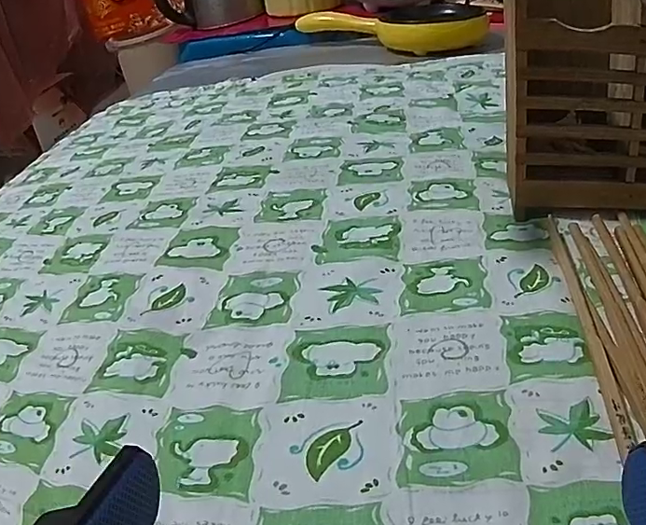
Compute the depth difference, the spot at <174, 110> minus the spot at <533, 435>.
Roughly 41.3 cm farther from the camera.
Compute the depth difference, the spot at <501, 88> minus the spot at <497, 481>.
Roughly 34.8 cm farther from the camera.
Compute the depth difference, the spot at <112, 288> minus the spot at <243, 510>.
Roughly 12.9 cm farther from the camera.
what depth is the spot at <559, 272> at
Depth: 27.5 cm.
